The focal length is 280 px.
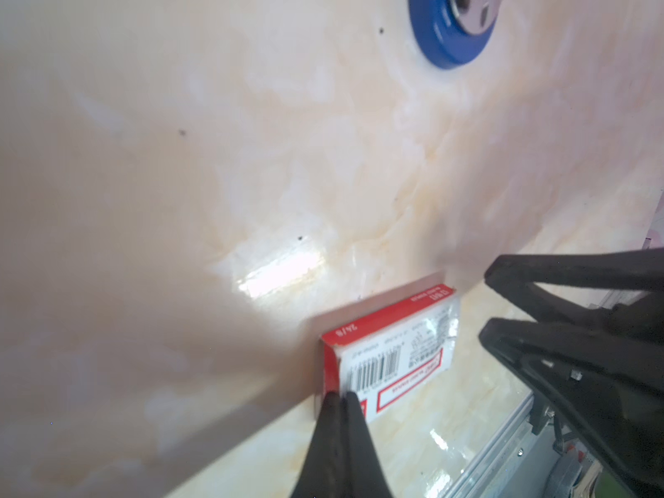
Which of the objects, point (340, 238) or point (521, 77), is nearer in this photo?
point (340, 238)

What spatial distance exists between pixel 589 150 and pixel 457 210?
15.2 cm

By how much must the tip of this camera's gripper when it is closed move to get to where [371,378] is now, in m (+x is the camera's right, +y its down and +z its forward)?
(0.012, -0.007, 0.005)

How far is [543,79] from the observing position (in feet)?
0.429

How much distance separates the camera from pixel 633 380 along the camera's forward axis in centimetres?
7.5

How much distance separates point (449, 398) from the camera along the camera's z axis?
17.4cm

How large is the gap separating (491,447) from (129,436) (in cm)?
30.4

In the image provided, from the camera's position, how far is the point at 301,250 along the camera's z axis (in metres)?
0.083

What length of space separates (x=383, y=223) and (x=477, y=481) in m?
0.292

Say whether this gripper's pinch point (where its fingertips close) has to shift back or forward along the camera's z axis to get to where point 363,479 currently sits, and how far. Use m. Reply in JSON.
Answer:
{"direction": "back", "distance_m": 0.035}

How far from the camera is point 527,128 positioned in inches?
5.33

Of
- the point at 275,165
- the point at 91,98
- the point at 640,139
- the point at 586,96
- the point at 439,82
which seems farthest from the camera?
the point at 640,139

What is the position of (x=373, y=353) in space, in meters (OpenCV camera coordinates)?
(0.014, 0.034, 0.096)

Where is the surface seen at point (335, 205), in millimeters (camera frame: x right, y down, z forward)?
(1, -12, 85)

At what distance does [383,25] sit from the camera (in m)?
0.077

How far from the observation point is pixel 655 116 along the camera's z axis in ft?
0.864

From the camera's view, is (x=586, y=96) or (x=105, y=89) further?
(x=586, y=96)

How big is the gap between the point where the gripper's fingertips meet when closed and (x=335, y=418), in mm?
16

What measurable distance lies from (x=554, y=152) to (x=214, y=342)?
0.652 ft

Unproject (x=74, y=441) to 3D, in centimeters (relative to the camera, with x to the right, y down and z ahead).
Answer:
(-5.8, 4.1, 6.4)

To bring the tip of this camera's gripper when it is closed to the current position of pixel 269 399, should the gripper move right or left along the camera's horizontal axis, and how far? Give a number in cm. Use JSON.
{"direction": "left", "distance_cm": 2.2}

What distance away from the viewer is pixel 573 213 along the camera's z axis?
0.209 m

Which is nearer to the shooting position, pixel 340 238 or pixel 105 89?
pixel 105 89

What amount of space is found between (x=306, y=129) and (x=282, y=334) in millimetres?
57

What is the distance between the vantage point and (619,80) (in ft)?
0.611

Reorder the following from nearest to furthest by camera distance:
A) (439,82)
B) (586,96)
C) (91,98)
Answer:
(91,98) < (439,82) < (586,96)

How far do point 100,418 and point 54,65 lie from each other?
0.223 feet
